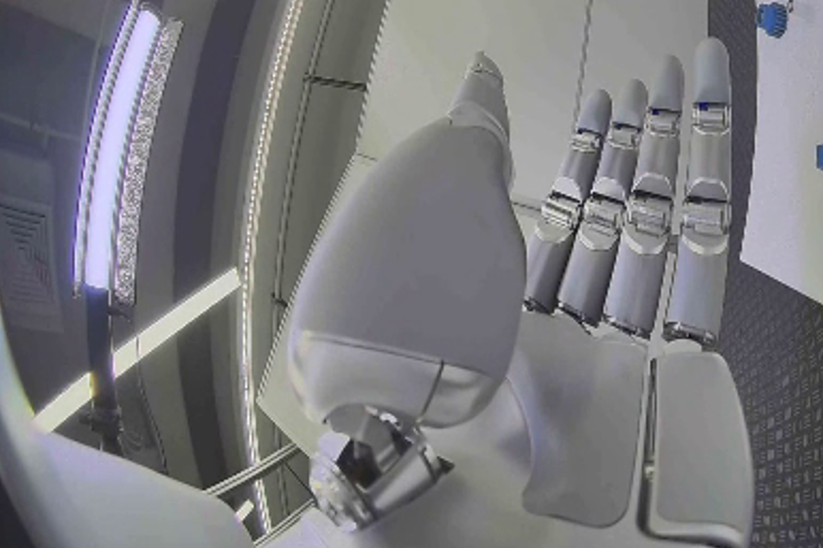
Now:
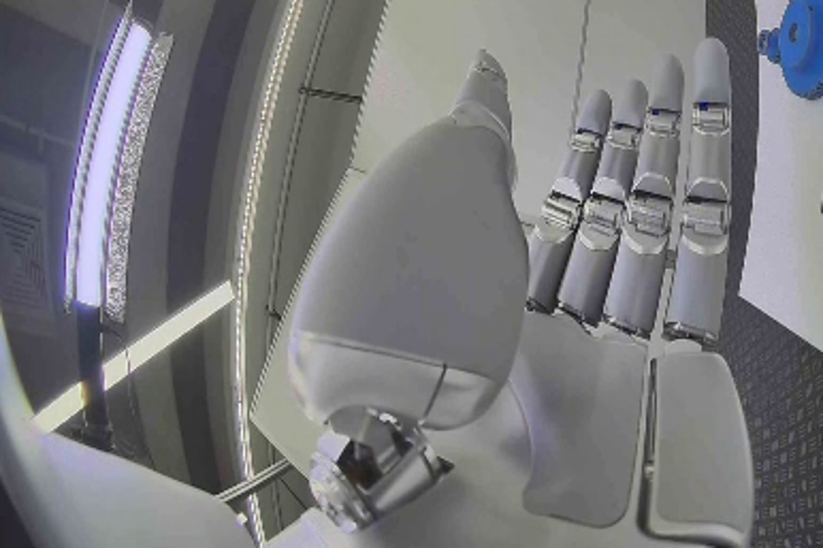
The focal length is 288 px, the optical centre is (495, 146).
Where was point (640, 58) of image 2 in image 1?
[643, 43]
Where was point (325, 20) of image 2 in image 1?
[328, 8]
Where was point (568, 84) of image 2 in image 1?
[571, 68]
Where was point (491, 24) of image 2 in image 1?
[495, 9]
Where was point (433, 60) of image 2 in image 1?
[437, 46]
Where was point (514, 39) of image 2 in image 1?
[518, 24]
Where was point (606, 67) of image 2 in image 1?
[609, 51]
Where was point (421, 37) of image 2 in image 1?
[425, 23]
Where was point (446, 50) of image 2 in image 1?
[450, 35]
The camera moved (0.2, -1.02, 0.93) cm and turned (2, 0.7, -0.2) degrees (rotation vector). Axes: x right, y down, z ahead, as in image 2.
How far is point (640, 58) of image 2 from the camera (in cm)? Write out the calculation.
Same point in image 1: (643, 43)
Lens distortion: too large to triangulate
Depth ≈ 83.4 cm
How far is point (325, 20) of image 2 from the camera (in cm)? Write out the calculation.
Same point in image 1: (328, 8)
Lens distortion: too large to triangulate
Depth ≈ 142.6 cm
